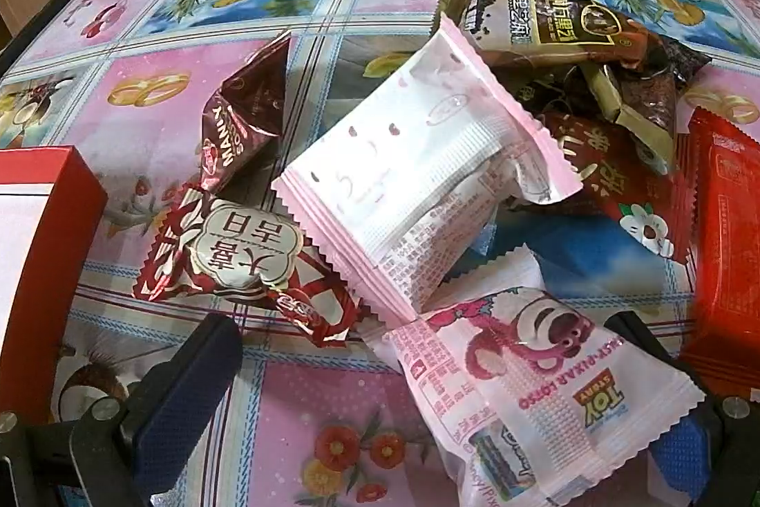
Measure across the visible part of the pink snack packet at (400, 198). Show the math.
Real span ≈ 6.0 cm
Edge pixels: (329, 261), (514, 100)
Span in the image = √((514 - 329)² + (261 - 100)²) = 245 px
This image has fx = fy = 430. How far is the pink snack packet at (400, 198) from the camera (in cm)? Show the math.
Distance = focal length · real span / span in the image = 430 · 6.0 / 245 = 10.5 cm
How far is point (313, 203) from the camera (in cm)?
11.2
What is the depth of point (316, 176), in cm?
11.2
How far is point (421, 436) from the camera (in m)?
0.096
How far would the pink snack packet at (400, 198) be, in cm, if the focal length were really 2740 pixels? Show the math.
Distance = focal length · real span / span in the image = 2740 · 6.0 / 245 = 67.1 cm
